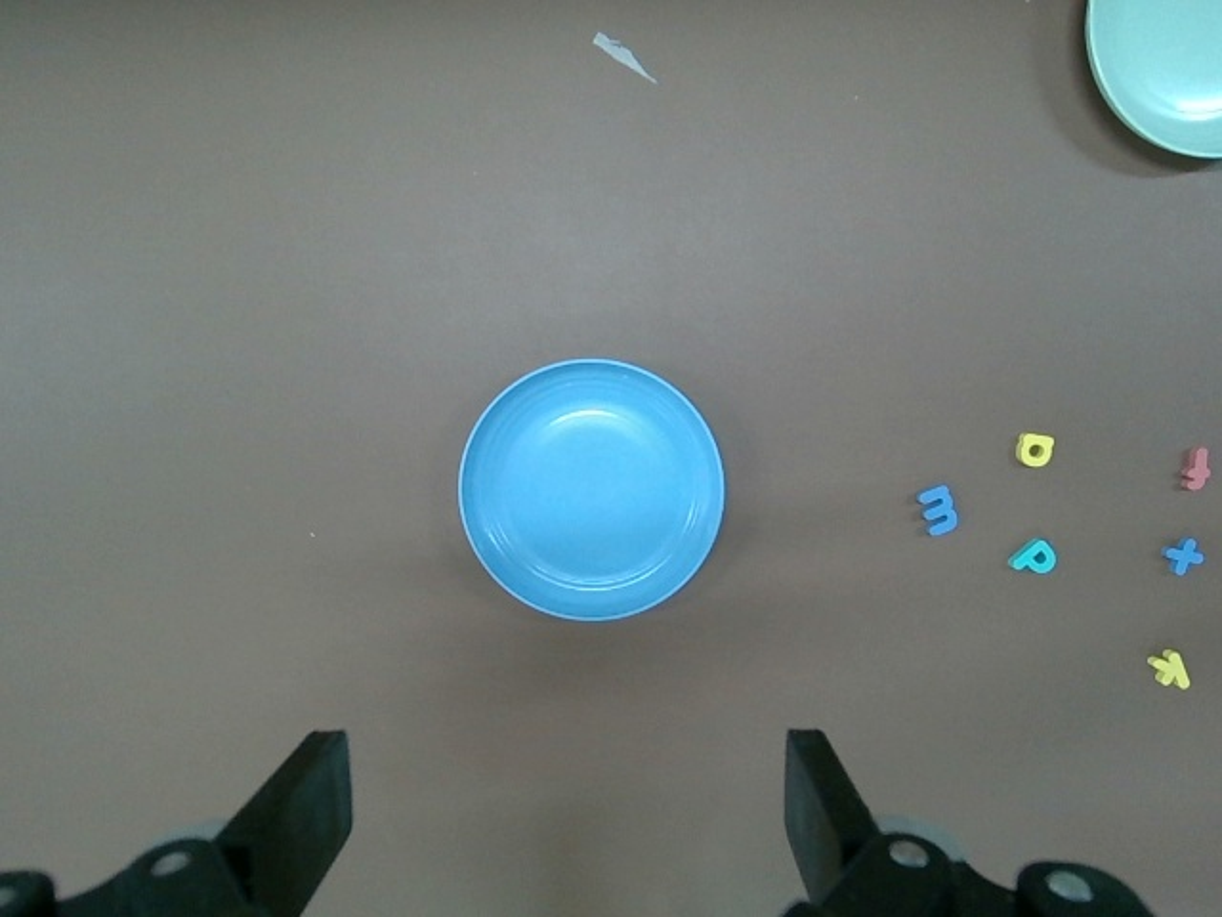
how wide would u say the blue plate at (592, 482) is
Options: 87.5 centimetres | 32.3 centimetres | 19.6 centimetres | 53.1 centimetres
19.6 centimetres
